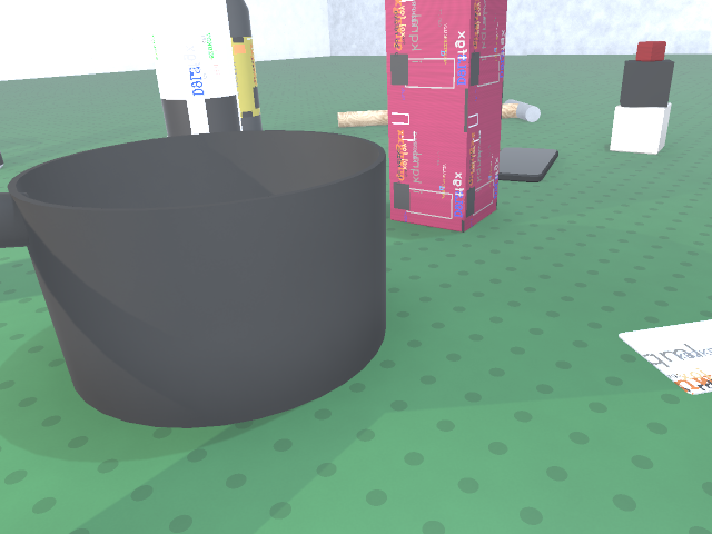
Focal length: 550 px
Q1. Identify whichever of the point at (53, 340) and the phone seen at (525, 164) lies farther from the camera.
(1) the phone seen at (525, 164)
(2) the point at (53, 340)
A1. (1)

Q2. What's the distance between the phone seen at (525, 164) and the block seen at (640, 129)?
(1) 11.4 cm
(2) 17.7 cm
A2. (2)

Q3. How much farther from the viewer is the block seen at (640, 129) than the point at (183, 368)?
(1) 44.5 cm
(2) 69.8 cm
A3. (1)

